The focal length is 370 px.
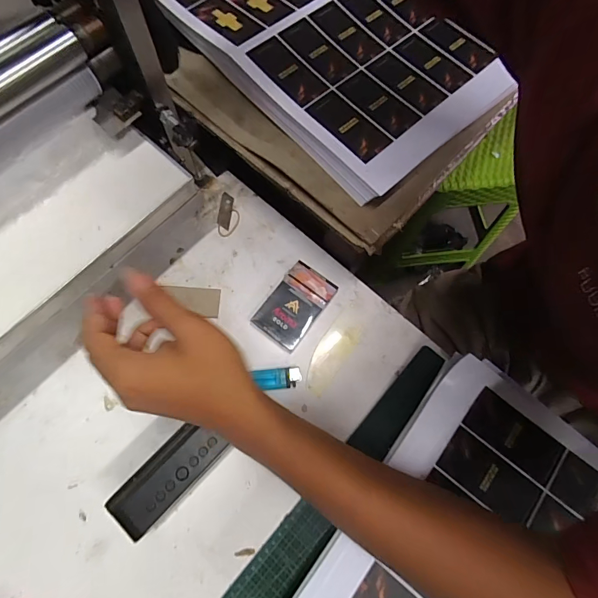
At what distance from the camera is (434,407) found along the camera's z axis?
374mm

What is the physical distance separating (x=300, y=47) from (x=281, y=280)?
0.906 ft

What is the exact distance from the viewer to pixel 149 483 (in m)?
0.34

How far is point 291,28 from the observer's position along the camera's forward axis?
449 millimetres

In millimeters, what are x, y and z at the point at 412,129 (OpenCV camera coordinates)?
(127, -190, 417)

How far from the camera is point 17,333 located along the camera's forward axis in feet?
1.08

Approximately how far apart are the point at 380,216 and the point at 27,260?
353 mm

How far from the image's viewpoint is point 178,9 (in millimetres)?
462

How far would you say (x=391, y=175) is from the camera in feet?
1.31

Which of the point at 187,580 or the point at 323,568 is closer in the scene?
the point at 323,568

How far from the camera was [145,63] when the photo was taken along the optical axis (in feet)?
1.08

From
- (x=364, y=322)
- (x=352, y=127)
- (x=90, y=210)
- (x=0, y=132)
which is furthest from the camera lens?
(x=364, y=322)

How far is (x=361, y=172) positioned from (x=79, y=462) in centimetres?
43.3

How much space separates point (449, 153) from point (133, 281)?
380 millimetres

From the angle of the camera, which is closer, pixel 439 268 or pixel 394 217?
pixel 394 217

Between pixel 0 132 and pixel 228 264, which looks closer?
pixel 0 132

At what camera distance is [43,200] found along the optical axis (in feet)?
1.18

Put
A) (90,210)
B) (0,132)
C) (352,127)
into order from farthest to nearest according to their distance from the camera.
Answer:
(352,127) → (90,210) → (0,132)

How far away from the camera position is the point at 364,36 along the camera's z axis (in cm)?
45.4

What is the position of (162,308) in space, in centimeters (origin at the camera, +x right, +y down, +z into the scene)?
(-9.1, 0.6, 24.8)

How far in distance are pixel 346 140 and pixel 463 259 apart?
2.767 feet

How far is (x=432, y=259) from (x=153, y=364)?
3.339ft

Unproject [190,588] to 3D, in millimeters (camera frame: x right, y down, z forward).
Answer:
(-109, 291, 375)
